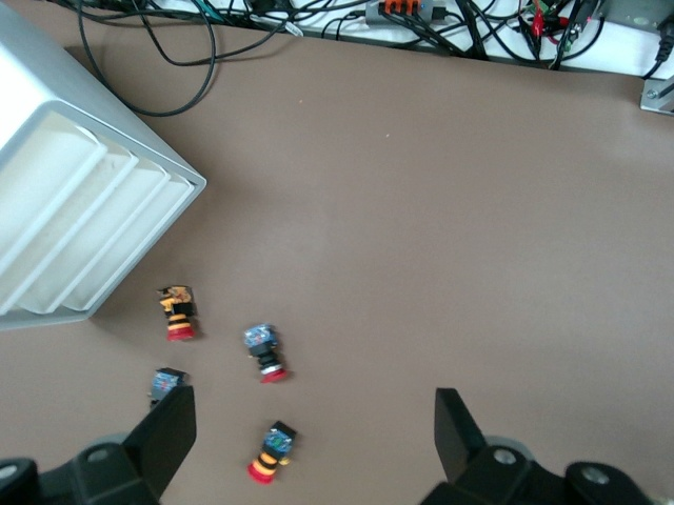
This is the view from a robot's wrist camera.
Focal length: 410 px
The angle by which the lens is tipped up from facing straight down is 8 degrees.
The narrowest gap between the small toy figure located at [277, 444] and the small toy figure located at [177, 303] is 169 mm.
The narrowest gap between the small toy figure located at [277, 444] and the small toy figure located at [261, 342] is 57 mm.
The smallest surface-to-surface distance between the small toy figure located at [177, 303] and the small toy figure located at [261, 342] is 82 mm.
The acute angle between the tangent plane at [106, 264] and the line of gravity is 1 degree.
